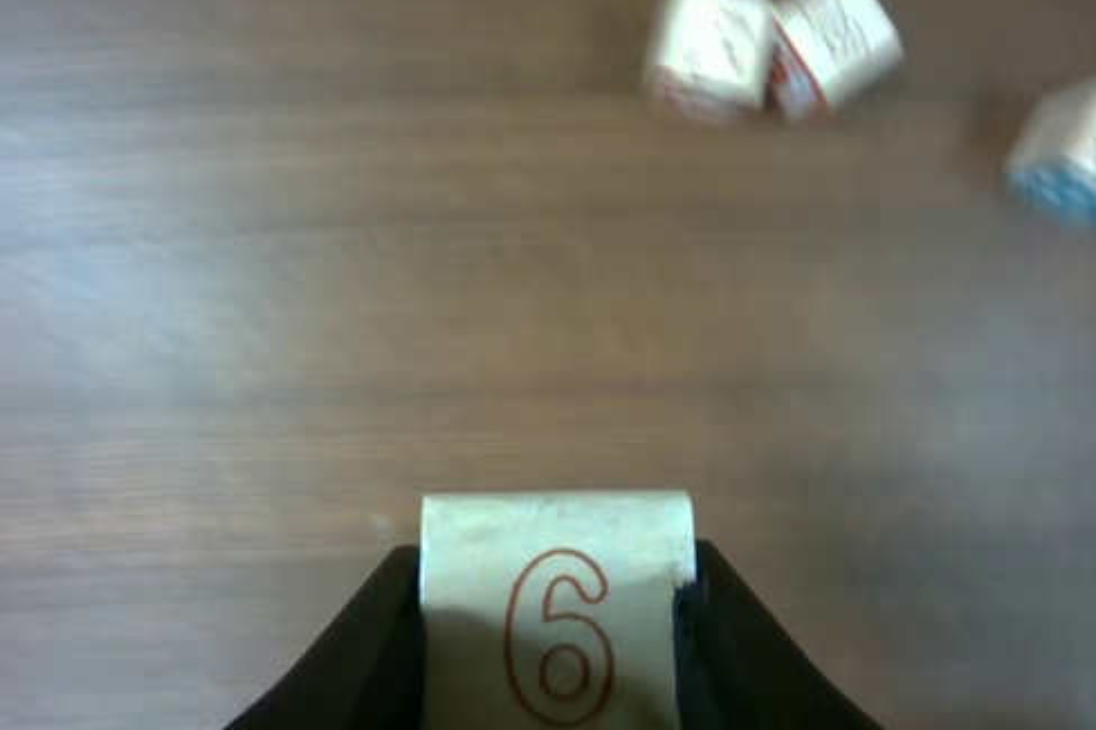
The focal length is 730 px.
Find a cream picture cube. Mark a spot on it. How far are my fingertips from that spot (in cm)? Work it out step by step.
Where the fingertips would meet: at (552, 585), depth ≈ 9.5 cm
Cream picture cube: at (708, 59), depth ≈ 21.9 cm
Ahead = object depth - fingertip depth = 21.9 - 9.5 = 12.4 cm
Right of the fingertips ≈ 4.6 cm
Down from the fingertips ≈ -11.4 cm
Distance = √(ahead² + right² + down²) = √(12.4² + 4.6² + (-11.4)²) = 17.5 cm
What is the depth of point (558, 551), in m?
0.081
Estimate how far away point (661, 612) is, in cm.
8.0
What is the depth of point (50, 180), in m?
0.237
